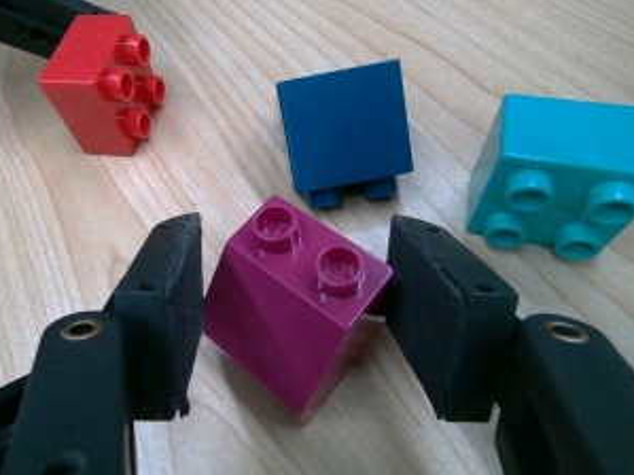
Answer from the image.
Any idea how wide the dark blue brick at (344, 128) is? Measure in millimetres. Approximately 31mm.
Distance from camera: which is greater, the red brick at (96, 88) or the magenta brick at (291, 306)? Looks like the red brick.
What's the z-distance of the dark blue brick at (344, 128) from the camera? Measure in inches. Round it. I'd estimate 5in.
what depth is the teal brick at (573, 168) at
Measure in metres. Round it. It's about 0.09m away.
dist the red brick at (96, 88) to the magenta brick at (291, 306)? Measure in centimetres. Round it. That's roughly 9cm.
